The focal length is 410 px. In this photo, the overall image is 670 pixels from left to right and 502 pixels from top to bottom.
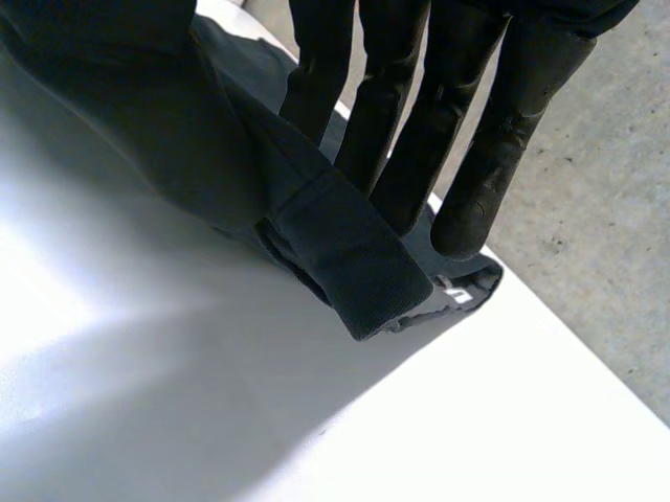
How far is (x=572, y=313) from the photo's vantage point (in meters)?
0.587

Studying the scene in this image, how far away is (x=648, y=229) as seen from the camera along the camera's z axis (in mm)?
529

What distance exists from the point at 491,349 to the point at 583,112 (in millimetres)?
366

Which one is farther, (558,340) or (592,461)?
(558,340)

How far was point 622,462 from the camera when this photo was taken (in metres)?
0.410

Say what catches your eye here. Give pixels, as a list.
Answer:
- shorts (352, 261)

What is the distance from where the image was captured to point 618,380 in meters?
0.553

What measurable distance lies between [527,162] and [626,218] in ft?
0.485

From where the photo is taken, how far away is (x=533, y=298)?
58.7cm

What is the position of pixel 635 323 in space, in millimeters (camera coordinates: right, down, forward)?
(407, 102, 546)

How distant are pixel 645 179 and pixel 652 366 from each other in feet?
0.810

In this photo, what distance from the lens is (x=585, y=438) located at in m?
0.403

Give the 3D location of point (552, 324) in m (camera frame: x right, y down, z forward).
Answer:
(0.302, 0.106, 0.561)

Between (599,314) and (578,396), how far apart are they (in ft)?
0.544

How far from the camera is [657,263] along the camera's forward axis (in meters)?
0.527

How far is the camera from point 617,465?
0.402m

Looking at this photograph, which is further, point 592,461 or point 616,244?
point 616,244

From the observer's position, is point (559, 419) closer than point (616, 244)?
Yes
